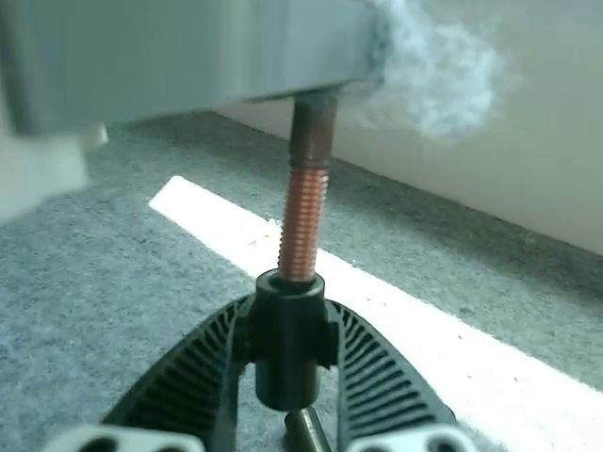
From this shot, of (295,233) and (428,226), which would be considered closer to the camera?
(295,233)

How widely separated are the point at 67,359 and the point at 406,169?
40.0cm

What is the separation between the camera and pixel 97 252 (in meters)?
0.355

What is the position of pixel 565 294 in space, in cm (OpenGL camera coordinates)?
(21.4, -5.7, -36.0)

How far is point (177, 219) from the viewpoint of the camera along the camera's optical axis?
1.337ft

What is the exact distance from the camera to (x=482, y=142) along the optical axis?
45.1 centimetres

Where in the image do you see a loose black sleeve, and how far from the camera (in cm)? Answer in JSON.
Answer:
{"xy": [306, 432], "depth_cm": 21.9}

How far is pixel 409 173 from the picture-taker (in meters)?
0.518

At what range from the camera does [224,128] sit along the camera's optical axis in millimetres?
642

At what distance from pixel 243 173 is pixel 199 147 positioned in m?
0.101

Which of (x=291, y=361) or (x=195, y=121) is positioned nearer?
(x=291, y=361)

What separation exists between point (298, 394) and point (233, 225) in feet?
1.015

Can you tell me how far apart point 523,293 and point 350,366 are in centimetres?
31.4

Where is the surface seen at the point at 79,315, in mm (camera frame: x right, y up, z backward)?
(-160, -61, -293)

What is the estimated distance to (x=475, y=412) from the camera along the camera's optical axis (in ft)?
0.829

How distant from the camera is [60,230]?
378 millimetres

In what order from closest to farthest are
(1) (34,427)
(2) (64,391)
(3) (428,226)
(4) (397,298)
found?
(1) (34,427) < (2) (64,391) < (4) (397,298) < (3) (428,226)

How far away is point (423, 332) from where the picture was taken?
30.6 cm
